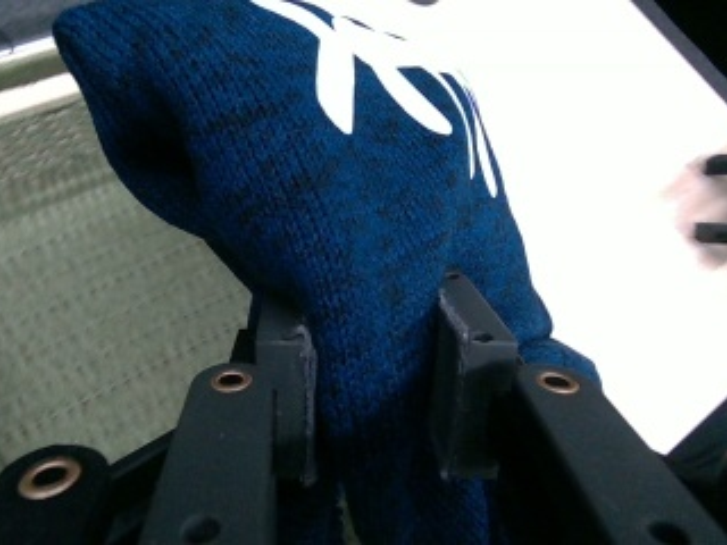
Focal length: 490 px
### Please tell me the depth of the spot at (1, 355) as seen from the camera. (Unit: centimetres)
33.2 cm

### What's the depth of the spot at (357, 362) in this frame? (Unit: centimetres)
8.5 cm

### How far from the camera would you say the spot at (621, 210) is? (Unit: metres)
0.524 m

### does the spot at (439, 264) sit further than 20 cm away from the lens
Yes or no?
no

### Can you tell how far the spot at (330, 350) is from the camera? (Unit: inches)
3.3 in

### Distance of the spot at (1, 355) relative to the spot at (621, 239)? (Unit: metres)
0.553 m

